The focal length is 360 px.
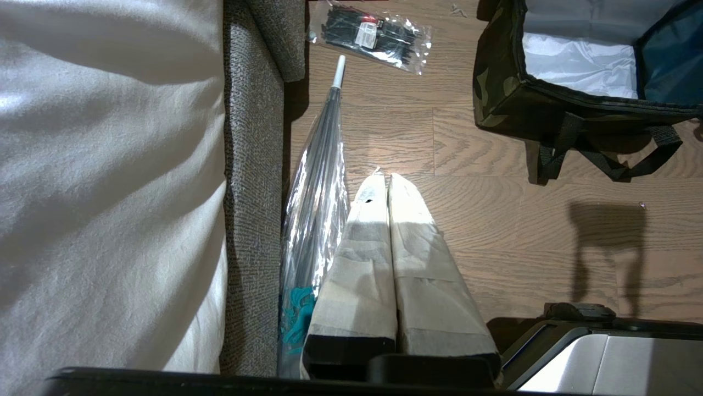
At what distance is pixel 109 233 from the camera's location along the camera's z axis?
17.5 centimetres

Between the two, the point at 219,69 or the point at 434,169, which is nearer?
the point at 219,69

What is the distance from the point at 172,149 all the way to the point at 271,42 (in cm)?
26.6

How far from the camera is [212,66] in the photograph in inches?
11.59

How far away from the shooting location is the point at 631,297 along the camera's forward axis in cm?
61.3

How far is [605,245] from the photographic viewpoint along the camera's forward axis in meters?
0.626

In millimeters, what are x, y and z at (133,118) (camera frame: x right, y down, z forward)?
(-115, -45, 192)

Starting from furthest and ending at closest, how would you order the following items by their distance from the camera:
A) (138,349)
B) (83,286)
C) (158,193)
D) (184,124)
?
(184,124), (158,193), (138,349), (83,286)

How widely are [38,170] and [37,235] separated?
0.081ft

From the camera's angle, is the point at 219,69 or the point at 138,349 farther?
the point at 219,69

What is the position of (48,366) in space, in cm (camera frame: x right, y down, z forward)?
(-11.7, 6.4, 14.2)

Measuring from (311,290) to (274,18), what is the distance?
0.368 m

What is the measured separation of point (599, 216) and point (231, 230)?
0.631 m

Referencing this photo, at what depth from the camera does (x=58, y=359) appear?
146mm

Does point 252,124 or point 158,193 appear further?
point 252,124

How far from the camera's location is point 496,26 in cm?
58.9

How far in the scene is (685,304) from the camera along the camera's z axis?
0.609 meters

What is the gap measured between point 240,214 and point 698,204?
77.9cm

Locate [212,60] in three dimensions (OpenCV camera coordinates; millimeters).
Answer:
(-111, -116, 294)

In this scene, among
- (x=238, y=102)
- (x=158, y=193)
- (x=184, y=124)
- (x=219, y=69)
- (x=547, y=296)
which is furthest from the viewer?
(x=547, y=296)

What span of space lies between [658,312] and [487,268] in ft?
0.978

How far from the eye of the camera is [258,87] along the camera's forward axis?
41.2cm

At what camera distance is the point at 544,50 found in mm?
672
